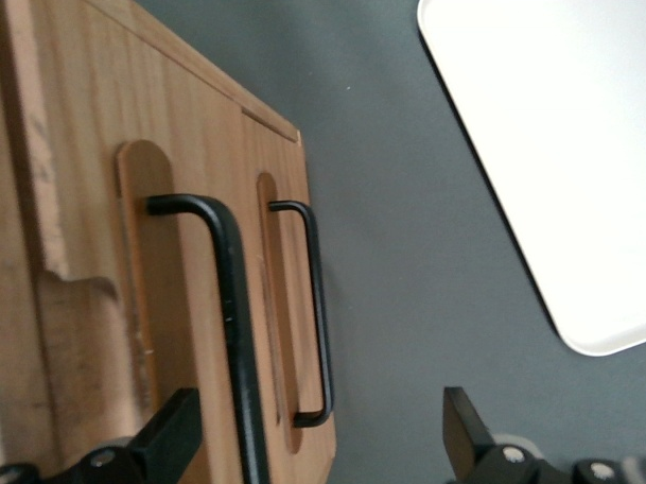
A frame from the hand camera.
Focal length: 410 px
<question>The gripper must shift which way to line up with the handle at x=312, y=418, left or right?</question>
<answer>left</answer>
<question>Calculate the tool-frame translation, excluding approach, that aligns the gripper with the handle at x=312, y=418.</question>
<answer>left 1.4 cm, down 8.5 cm</answer>
